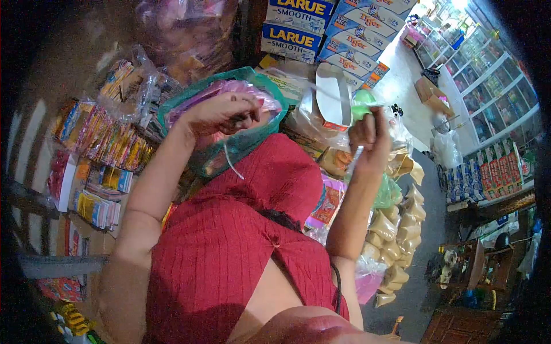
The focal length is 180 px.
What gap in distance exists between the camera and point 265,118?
0.40m

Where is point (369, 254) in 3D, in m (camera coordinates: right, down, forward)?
(0.515, 0.434, 0.830)

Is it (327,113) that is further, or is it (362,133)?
(327,113)

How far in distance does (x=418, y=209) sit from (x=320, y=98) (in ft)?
3.11

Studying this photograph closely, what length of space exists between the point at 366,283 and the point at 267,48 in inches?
49.82

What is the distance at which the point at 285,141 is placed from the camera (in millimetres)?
540

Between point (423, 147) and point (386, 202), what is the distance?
1296mm

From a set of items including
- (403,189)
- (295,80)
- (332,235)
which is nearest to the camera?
(332,235)

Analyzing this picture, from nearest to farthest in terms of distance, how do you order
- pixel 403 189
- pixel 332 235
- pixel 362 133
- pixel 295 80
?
pixel 362 133
pixel 332 235
pixel 295 80
pixel 403 189

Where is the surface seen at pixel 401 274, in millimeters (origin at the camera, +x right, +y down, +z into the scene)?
(763, 602, 766)

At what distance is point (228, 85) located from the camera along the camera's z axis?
39.8cm

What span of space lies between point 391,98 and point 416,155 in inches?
26.77

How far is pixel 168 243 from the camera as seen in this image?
0.548 ft

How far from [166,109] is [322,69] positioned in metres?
0.59

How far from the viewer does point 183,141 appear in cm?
25.2

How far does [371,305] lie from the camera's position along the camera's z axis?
81.8 cm

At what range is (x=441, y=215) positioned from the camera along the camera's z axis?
3.486 ft

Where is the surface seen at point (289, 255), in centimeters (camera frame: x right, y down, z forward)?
(1.5, 9.8, 20.7)

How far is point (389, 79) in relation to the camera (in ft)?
5.24

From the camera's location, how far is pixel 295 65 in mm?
629

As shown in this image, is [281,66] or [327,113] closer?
[327,113]

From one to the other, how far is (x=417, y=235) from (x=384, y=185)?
393 millimetres
